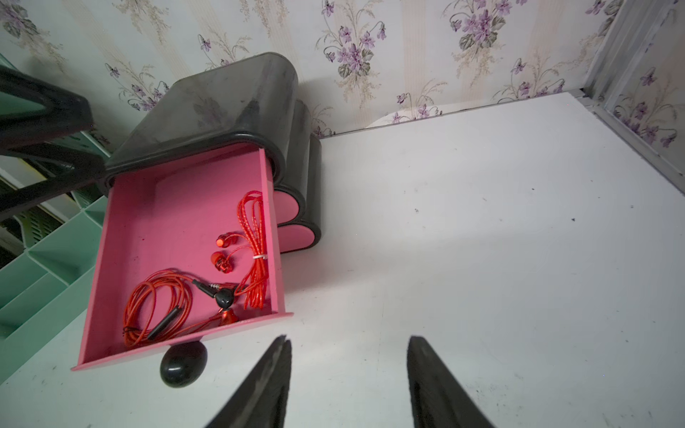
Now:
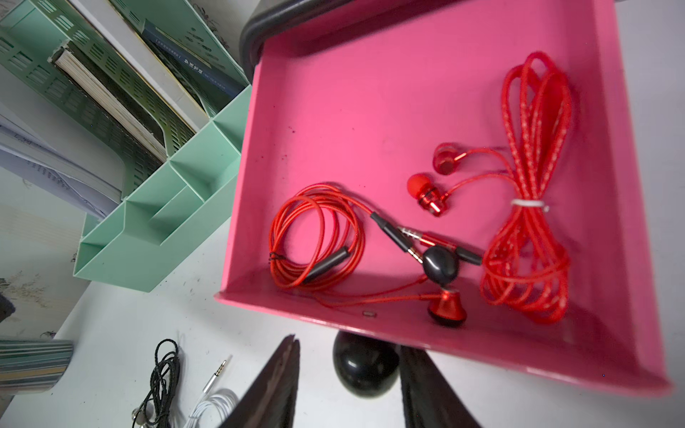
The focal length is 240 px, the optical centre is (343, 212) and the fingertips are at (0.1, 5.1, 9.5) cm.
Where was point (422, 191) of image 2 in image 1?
[217, 260]
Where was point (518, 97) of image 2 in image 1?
[250, 210]
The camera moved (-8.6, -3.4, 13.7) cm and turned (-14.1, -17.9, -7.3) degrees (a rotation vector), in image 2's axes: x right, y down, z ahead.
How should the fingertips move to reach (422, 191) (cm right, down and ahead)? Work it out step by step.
Same point in image 1: (217, 260)
Lens distortion: small
Without the rotation = (217, 260) rotated by (14.1, 17.9, 7.3) degrees = (302, 188)
Parallax in x = 302 - 422 = -120 px
Pixels from centre = 302 - 343 = -41 px
Depth = (focal length · move right - pixels from centre · move ahead) / parallax = (240 · (-8.6) - (-41) · 13.7) / (-120) = (-2064 - (-561.7)) / (-120) = -1502.3 / (-120) = 12.5 cm
Right of the camera = (x - centre x) · depth / focal length = (422 - 343) · 12.5 / 240 = 4.1 cm
Down from the camera = (y - centre y) · depth / focal length = (191 - 212) · 12.5 / 240 = -1.1 cm
Offset = (right, down, depth) - fingertips = (4.1, -1.1, 12.5) - (0.1, 5.1, 9.5) = (4.0, -6.2, 3.0) cm
Is that point where the fingertips would close? no
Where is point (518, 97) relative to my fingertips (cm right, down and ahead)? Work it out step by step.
Same point in image 1: (250, 210)
Lens distortion: small
Without the rotation = (250, 210) rotated by (14.1, 17.9, 7.3) degrees = (332, 145)
Parallax in x = 332 - 518 = -186 px
Pixels from centre = 332 - 343 = -11 px
Depth = (focal length · move right - pixels from centre · move ahead) / parallax = (240 · (-8.6) - (-11) · 13.7) / (-186) = (-2064 - (-150.7)) / (-186) = -1913.3 / (-186) = 10.3 cm
Right of the camera ≈ 7.5 cm
Down from the camera ≈ -4.6 cm
Offset = (right, down, depth) - fingertips = (7.5, -4.6, 10.3) - (0.1, 5.1, 9.5) = (7.4, -9.7, 0.8) cm
Is that point where the fingertips would close? no
